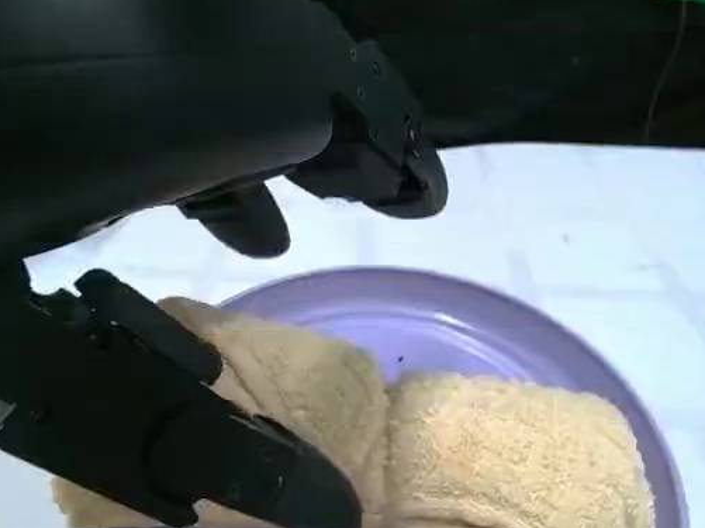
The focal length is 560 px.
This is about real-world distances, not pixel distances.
distance the spot at pixel (649, 380) to the spot at pixel (483, 418) = 5.2 in
nearer item, the spot at pixel (351, 240) vs the spot at pixel (649, 380) = the spot at pixel (649, 380)
farther target (the spot at pixel (664, 107), the spot at pixel (427, 248)) = the spot at pixel (664, 107)
the spot at pixel (275, 452) camera depth = 4.2 in
camera-to-spot at pixel (655, 406) distance = 9.3 in
depth at the spot at pixel (483, 418) = 6.2 in
